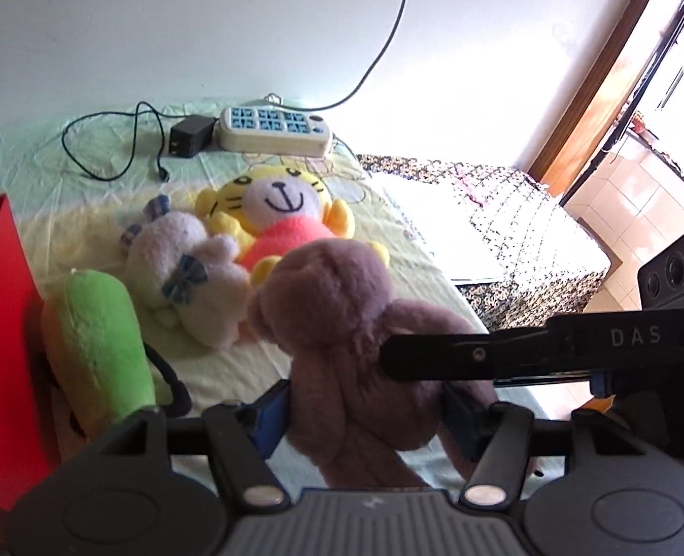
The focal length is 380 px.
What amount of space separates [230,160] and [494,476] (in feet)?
1.64

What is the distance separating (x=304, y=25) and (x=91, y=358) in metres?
0.62

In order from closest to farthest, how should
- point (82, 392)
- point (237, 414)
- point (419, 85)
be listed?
point (237, 414) < point (82, 392) < point (419, 85)

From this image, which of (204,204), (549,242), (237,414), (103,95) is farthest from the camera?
(549,242)

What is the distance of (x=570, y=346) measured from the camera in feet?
0.35

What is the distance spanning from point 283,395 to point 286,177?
253 mm

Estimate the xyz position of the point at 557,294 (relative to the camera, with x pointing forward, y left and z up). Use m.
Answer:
(0.860, -0.553, -0.039)

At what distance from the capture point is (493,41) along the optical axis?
740 mm

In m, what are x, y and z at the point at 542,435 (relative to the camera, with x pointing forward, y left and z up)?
(0.082, -0.052, -0.041)

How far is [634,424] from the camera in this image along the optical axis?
0.427ft

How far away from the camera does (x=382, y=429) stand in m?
0.13

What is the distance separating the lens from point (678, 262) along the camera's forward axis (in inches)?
5.53

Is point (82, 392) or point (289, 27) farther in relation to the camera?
point (289, 27)

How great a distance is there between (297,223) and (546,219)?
0.92m

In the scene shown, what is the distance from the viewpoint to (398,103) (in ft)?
2.61

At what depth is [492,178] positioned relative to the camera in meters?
1.03

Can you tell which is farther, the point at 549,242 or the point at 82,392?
the point at 549,242

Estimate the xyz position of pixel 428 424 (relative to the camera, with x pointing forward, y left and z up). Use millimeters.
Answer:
(134, -32, -56)

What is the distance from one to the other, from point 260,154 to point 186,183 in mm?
127

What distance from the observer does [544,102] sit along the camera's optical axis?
0.98 m

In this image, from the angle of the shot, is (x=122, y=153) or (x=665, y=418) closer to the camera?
(x=665, y=418)

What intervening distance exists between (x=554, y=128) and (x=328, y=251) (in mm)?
1305

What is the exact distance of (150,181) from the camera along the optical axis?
41.0 centimetres
